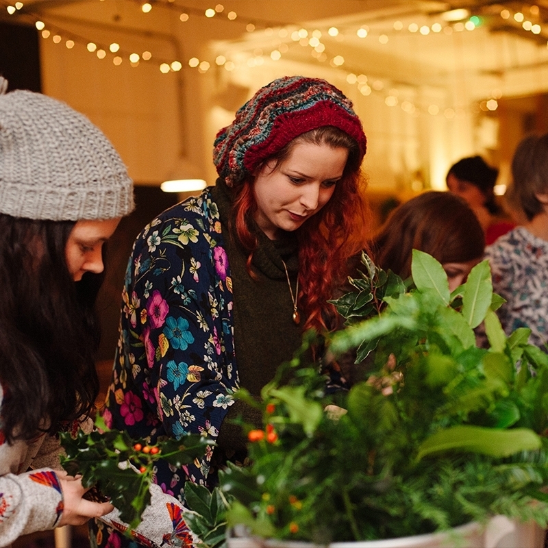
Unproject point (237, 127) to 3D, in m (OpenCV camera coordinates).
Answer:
(-0.06, -0.26, 1.46)

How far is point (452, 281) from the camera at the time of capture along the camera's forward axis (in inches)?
76.4

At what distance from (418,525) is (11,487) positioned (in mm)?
537

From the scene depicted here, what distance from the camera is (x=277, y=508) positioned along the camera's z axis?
70 centimetres

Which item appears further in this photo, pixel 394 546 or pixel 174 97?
pixel 174 97

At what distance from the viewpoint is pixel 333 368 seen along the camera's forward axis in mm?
1637

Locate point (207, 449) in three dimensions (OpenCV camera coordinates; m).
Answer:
(-0.11, 0.28, 1.31)

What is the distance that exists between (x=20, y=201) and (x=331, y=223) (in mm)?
764

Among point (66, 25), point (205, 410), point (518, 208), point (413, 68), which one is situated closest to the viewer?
point (205, 410)

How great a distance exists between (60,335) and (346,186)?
713mm

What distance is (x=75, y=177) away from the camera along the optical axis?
3.41 ft

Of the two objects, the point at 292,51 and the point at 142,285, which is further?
the point at 292,51

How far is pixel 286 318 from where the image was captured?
1543 mm

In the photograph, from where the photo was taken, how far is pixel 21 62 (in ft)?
13.8

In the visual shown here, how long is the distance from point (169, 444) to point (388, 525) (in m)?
0.28

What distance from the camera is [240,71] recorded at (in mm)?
5695

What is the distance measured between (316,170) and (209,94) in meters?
4.46

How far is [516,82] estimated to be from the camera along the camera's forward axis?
261 inches

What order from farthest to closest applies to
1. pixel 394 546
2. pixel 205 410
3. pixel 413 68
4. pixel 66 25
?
pixel 413 68, pixel 66 25, pixel 205 410, pixel 394 546

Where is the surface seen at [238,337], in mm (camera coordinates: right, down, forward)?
(-63, 110, 1440)

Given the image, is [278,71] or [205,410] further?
[278,71]

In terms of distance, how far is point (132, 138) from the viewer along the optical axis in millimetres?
5520

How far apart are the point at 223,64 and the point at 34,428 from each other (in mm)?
4913
